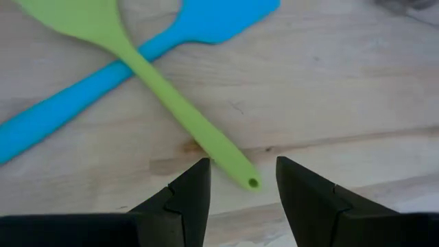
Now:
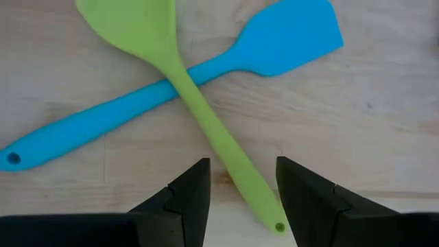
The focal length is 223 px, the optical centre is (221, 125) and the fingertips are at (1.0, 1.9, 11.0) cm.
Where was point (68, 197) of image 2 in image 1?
[46, 189]
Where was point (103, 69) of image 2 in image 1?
[54, 60]
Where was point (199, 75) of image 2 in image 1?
[150, 51]
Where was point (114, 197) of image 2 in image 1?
[91, 183]
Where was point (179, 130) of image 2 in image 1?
[141, 106]
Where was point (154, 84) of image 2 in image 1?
[108, 66]
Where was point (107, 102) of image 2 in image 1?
[65, 90]
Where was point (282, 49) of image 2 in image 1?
[223, 15]
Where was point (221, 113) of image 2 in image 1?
[177, 84]
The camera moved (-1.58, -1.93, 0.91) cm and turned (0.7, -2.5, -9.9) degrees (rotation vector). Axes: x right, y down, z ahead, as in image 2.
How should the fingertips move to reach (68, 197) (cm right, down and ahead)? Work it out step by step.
Same point in image 1: (46, 189)
Lens distortion: small
With the camera's turn undone = (46, 189) rotated by (-0.7, 2.5, 9.9) degrees = (52, 160)
Parallax in y = 160 - 197 = -37 px
Pixels from centre = 160 - 125 = 35 px
Depth = (focal length * move down - pixels from centre * move ahead) / parallax = (223 * (-1.93) - 35 * 0.91) / (-37) = (-430.39 - 31.85) / (-37) = -462.24 / (-37) = 12.5 cm
Right of the camera = (x - centre x) * depth / focal length = (68 - 221) * 12.5 / 223 = -8.6 cm
Down from the camera = (y - centre y) * depth / focal length = (197 - 125) * 12.5 / 223 = 4.0 cm
From the fingertips = (right, down, depth) - fingertips = (-8.6, 4.0, 12.5) - (1.0, 1.9, 11.0) = (-9.6, 2.1, 1.5) cm
Between the fingers? no
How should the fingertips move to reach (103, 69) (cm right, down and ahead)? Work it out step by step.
Same point in image 1: (54, 60)
Lens distortion: small
With the camera's turn undone = (54, 60) rotated by (-0.7, 2.5, 9.9) degrees = (82, 39)
Parallax in y = 39 - 69 = -30 px
Pixels from centre = 39 - 125 = -86 px
Depth = (focal length * move down - pixels from centre * move ahead) / parallax = (223 * (-1.93) - (-86) * 0.91) / (-30) = (-430.39 - (-78.26)) / (-30) = -352.13 / (-30) = 11.7 cm
Right of the camera = (x - centre x) * depth / focal length = (103 - 221) * 11.7 / 223 = -6.2 cm
Down from the camera = (y - centre y) * depth / focal length = (69 - 125) * 11.7 / 223 = -2.9 cm
From the fingertips = (right, down, depth) - fingertips = (-6.2, -2.9, 11.7) - (1.0, 1.9, 11.0) = (-7.2, -4.8, 0.7) cm
Between the fingers? no
